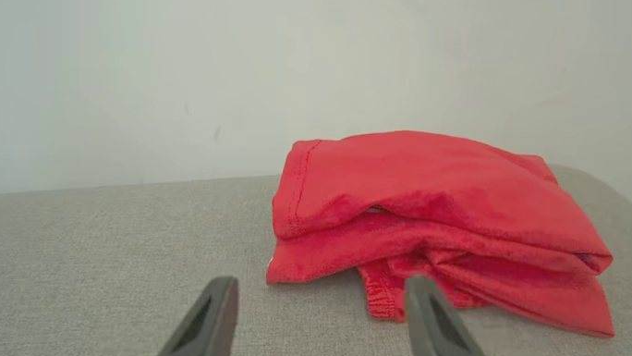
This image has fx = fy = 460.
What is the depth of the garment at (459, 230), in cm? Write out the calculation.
Actual size ≈ 19.6 cm
Edge pixels: (272, 216), (602, 241)
Size in the image = √((602 − 272)² + (241 − 216)²) = 331 px
Depth = focal length × actual size ÷ size in the image = 460 × 19.6 ÷ 331 = 27.2 cm
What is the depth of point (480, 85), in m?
0.574
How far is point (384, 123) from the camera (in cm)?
59.6
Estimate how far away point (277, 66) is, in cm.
55.1
